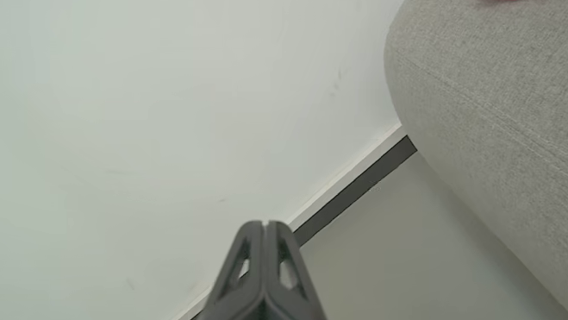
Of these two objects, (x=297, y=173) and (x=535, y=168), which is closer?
(x=535, y=168)

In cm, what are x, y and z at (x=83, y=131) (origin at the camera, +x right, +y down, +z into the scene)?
(-32.2, -4.5, 67.7)

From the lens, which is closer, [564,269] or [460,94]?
[564,269]

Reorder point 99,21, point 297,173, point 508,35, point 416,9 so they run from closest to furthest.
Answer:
point 508,35
point 416,9
point 99,21
point 297,173

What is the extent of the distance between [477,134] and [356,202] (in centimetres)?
54.4

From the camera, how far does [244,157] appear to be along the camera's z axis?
2.452 ft

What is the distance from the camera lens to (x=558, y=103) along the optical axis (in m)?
0.232

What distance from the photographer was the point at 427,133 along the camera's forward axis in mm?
377

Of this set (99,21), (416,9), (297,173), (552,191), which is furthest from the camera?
(297,173)

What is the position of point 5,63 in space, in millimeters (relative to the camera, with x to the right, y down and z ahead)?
(-405, -140, 615)

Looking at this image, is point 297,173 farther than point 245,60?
Yes

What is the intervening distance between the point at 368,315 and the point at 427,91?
1.366 feet

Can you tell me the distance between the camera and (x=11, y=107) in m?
0.643

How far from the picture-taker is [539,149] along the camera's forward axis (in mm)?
240

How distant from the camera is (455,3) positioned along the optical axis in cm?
34.7

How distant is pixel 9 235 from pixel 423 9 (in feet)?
2.498

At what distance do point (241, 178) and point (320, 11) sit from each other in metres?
0.302

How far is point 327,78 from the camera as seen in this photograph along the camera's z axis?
70.6 cm

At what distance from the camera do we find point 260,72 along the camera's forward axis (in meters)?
0.683

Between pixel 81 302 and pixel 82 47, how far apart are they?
52.0 centimetres

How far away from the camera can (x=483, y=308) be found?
53.0 cm

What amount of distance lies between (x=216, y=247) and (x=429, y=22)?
602 mm

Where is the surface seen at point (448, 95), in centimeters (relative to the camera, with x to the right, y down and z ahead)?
(12.1, -4.7, 32.4)
